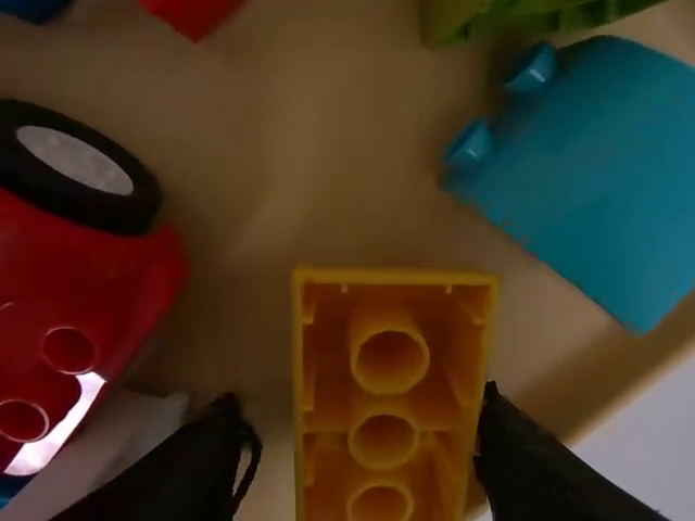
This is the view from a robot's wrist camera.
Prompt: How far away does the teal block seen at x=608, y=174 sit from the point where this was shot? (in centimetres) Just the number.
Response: 5.8

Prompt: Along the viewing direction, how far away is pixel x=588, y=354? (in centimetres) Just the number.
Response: 9.6

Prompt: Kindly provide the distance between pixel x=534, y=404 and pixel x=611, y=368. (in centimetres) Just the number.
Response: 1.9

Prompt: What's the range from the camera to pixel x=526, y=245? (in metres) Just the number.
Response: 0.062

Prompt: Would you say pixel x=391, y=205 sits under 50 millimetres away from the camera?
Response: No.

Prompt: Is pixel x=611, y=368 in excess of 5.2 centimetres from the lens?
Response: Yes.

